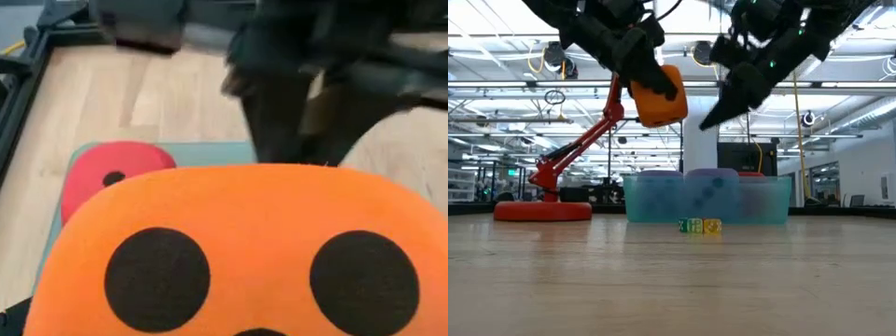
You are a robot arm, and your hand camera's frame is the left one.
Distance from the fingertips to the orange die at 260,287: 5.0 centimeters.
